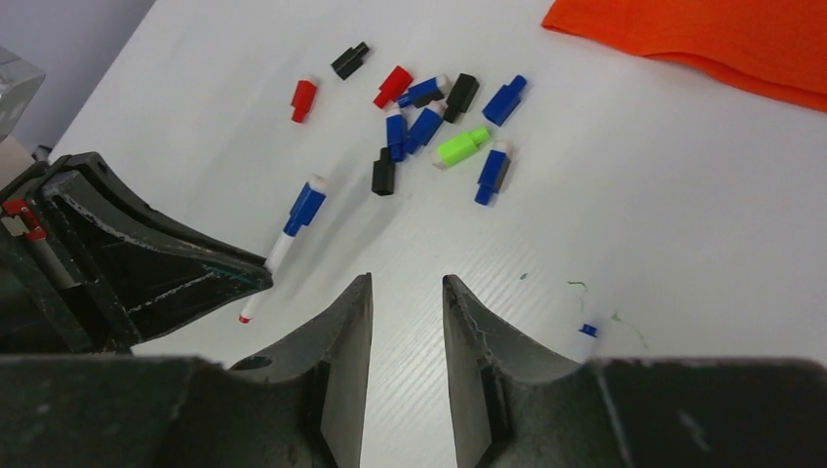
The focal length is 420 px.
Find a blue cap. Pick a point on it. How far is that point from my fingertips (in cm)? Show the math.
Where the fingertips would meet: at (406, 283), depth ≈ 15.0 cm
Blue cap: at (311, 195), depth ≈ 25.3 cm
Ahead = object depth - fingertip depth = 25.3 - 15.0 = 10.3 cm
Right of the fingertips ≈ -5.8 cm
Down from the fingertips ≈ -4.1 cm
Straight-line distance = sqrt(ahead^2 + right^2 + down^2) = sqrt(10.3^2 + (-5.8)^2 + (-4.1)^2) = 12.5 cm
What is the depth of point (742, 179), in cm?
21.3
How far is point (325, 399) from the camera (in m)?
0.062
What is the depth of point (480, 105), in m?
0.290
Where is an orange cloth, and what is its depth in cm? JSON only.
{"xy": [753, 41], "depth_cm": 21.2}
